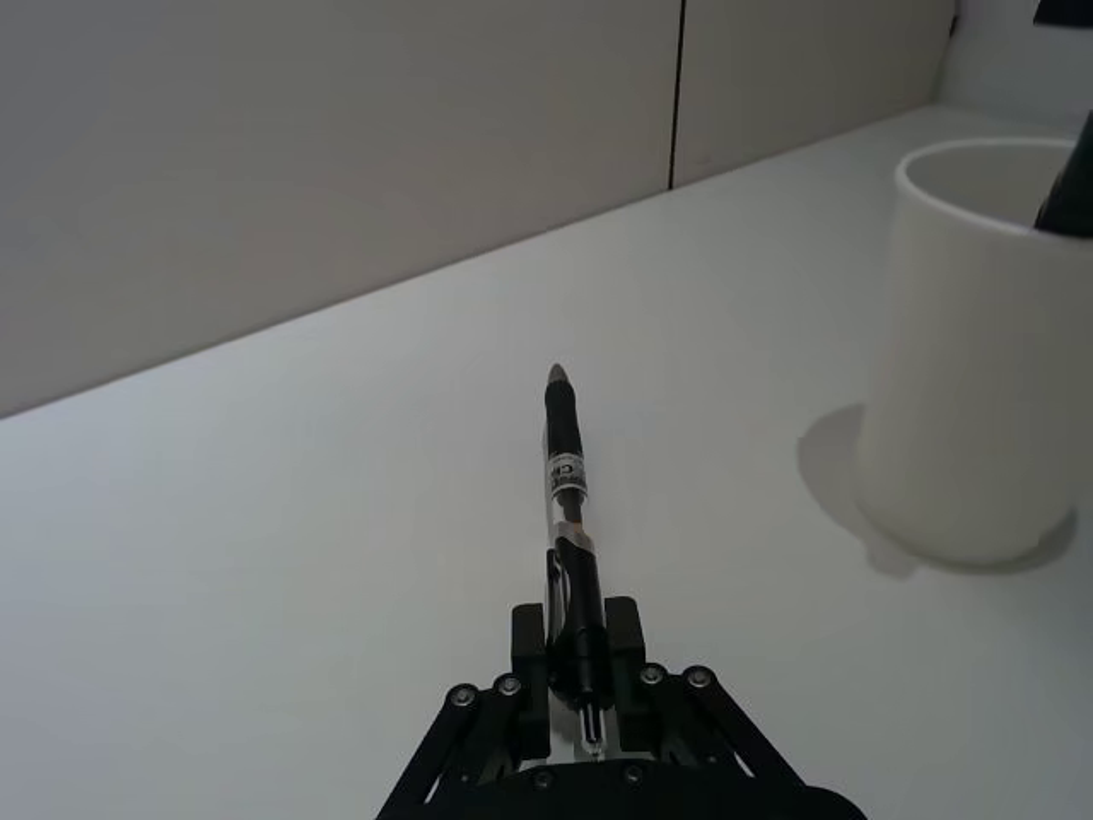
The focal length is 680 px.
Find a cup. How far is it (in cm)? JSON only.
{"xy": [982, 361], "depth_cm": 17.4}
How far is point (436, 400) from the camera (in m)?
0.308
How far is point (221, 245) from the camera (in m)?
0.328
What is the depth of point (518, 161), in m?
0.419
